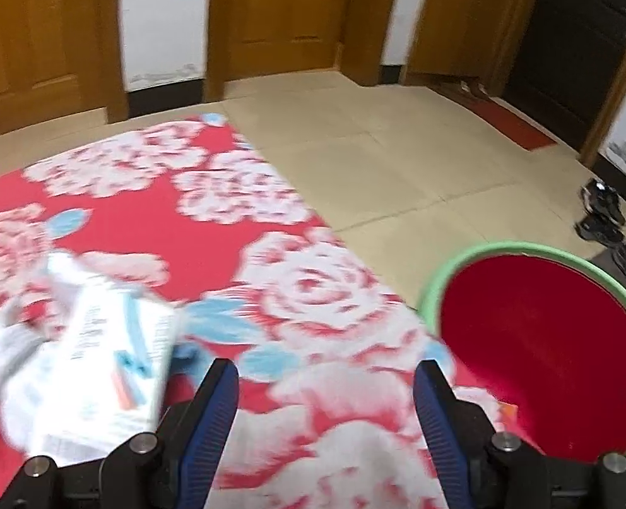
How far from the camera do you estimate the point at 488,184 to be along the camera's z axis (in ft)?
4.772

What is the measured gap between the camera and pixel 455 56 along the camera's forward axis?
6.900 ft

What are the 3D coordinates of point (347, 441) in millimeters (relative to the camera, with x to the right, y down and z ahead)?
(16, 92, 175)

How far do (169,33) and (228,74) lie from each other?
520 millimetres

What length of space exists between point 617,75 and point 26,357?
2.497 metres

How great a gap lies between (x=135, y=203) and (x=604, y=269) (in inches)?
59.50

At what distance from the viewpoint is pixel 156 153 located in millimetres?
337

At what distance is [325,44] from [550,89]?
4.858 ft

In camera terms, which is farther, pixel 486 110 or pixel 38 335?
pixel 486 110

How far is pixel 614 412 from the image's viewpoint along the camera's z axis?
272mm

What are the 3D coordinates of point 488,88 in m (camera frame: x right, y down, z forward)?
(1.195, -1.160, 2.307)

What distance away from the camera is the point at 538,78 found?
2.077 m

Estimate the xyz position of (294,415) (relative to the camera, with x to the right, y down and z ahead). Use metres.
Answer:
(-0.010, 0.080, 0.182)

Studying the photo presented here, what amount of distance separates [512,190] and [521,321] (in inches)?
49.82

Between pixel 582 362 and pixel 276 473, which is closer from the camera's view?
pixel 276 473

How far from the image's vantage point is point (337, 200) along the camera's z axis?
1.240 m

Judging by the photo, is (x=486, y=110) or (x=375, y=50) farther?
(x=486, y=110)

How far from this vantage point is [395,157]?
148.6 centimetres

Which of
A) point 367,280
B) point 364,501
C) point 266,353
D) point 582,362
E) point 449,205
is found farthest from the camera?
point 449,205

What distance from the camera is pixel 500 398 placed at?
1.502 feet

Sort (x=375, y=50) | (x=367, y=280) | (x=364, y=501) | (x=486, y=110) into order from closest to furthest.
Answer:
(x=364, y=501) → (x=367, y=280) → (x=375, y=50) → (x=486, y=110)

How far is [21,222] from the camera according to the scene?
0.833ft

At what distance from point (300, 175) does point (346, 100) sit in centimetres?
75.2
